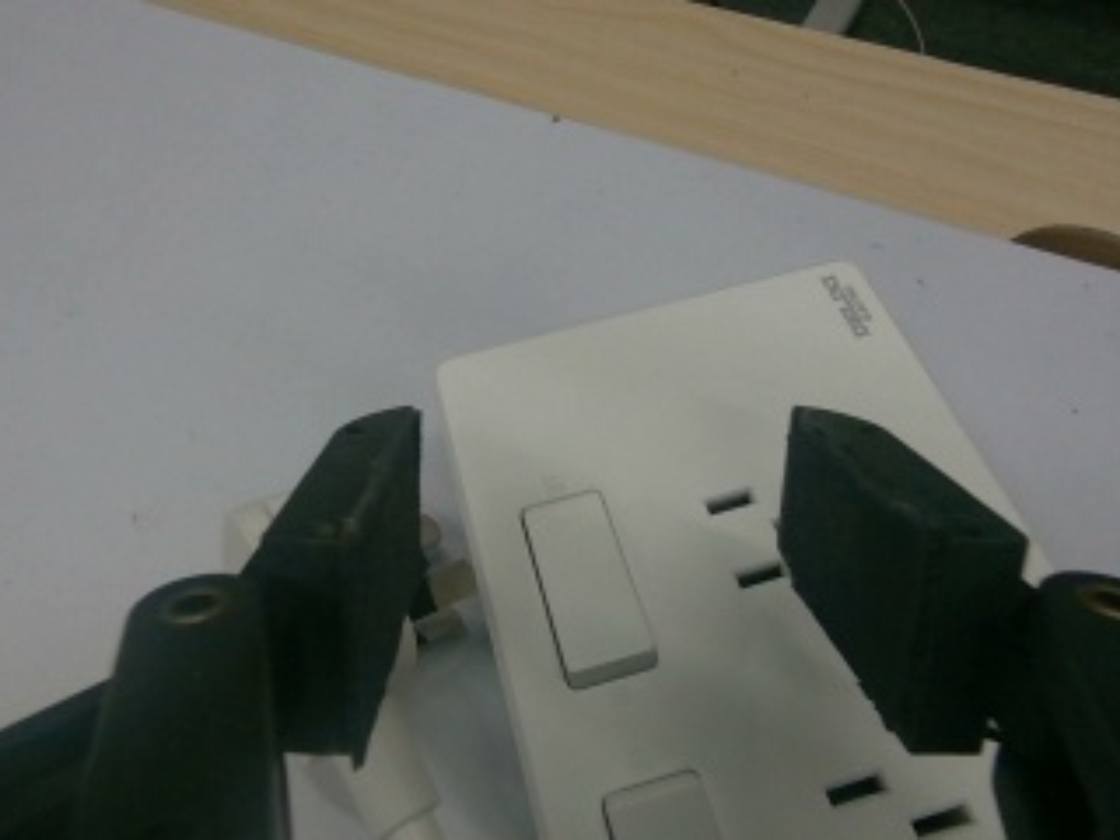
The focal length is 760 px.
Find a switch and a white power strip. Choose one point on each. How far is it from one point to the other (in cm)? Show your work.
Switch: pixel (600, 624), depth ≈ 11.3 cm
White power strip: pixel (698, 726), depth ≈ 10.6 cm
Gap across the image ≈ 1.8 cm
Depth gap = 11.3 − 10.6 = 0.7 cm
Distance = √(gap across the image² + depth gap²) = √(1.8² + 0.7²) = 1.9 cm
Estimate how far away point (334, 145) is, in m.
0.211
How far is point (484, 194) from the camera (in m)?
0.197
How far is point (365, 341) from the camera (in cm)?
17.5
